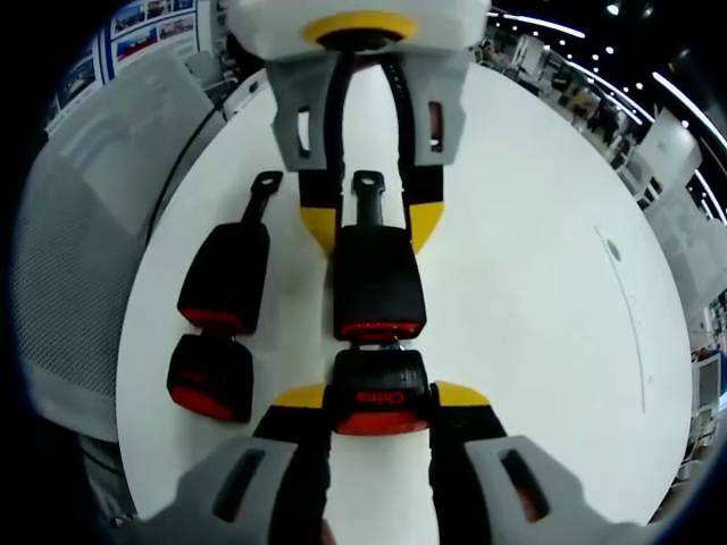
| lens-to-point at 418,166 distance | 12 centimeters |
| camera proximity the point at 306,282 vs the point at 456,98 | The point at 456,98 |
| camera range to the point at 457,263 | 18 centimeters |
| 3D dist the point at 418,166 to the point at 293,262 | 11 centimeters |
